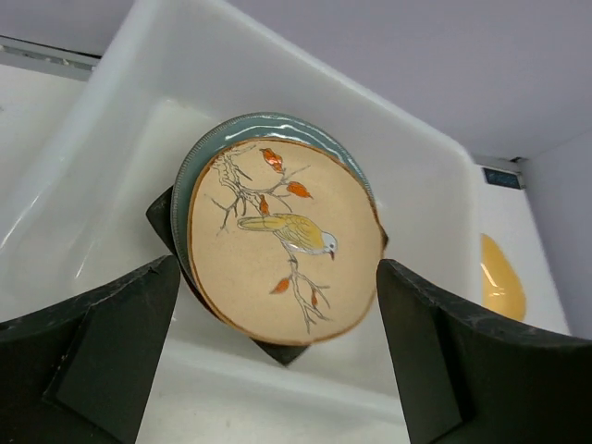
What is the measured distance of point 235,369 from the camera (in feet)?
0.761

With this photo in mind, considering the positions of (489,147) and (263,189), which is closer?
(263,189)

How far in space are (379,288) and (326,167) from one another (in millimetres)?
249

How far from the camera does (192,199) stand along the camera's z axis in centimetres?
30.5

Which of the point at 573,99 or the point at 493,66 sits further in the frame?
the point at 573,99

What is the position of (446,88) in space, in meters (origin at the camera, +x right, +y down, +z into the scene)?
(0.217, -0.190, 0.498)

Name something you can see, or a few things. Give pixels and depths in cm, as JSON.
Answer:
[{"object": "cream painted plate", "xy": [277, 245], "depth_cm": 33.9}, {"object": "grey-blue plate", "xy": [268, 123], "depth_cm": 36.6}, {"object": "plastic bin", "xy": [111, 102], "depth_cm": 27.0}]

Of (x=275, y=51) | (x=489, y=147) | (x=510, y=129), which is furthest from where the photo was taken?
(x=489, y=147)

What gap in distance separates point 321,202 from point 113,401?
0.296 m

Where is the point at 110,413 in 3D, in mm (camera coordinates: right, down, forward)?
(-48, 50, 96)

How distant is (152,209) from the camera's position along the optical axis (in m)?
0.314

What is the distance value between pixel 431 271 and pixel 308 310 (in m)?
0.153

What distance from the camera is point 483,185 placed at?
64.4 centimetres

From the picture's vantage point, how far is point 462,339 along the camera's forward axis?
0.246 ft

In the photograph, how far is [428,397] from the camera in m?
0.094

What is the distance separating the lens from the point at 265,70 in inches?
14.55

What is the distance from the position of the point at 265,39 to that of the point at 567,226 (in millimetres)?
663

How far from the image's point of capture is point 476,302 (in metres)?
0.354
